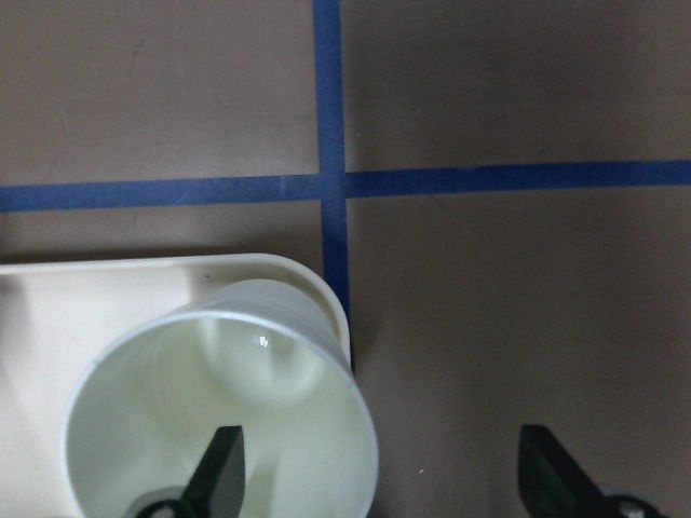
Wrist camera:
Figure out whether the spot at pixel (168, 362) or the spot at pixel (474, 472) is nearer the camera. spot at pixel (168, 362)
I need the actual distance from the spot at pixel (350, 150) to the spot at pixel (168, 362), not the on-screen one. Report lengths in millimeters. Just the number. 102
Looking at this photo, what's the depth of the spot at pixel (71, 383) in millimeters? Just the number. 201
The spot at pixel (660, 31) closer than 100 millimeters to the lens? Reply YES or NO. NO
